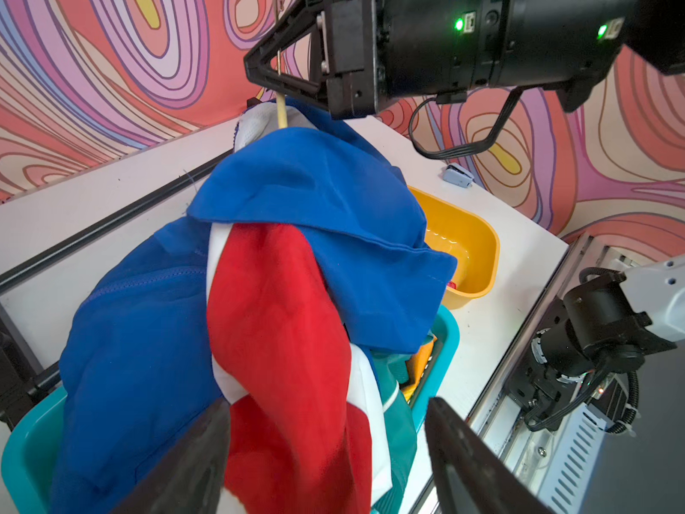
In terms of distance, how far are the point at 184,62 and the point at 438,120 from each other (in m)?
0.58

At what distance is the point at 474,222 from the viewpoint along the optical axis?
0.50 m

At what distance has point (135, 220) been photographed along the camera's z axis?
464 mm

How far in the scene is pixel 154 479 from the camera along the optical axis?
0.201ft

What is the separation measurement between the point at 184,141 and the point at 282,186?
581mm

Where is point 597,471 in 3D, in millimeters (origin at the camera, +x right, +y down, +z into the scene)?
(305, 241, 364)

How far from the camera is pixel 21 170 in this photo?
468 millimetres

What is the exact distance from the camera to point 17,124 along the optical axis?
1.427 feet

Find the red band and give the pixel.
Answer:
(283, 320)

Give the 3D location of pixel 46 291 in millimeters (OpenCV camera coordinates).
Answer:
(-413, 45, 377)

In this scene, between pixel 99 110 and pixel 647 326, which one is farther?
pixel 99 110

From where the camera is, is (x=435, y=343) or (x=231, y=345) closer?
(x=231, y=345)

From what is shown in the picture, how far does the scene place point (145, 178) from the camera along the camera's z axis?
52.5 centimetres

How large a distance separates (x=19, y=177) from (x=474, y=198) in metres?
0.86

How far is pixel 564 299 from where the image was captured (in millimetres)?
380

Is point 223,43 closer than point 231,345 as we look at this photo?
No

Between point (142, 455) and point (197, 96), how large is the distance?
66.1cm

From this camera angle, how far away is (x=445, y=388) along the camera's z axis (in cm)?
39.2
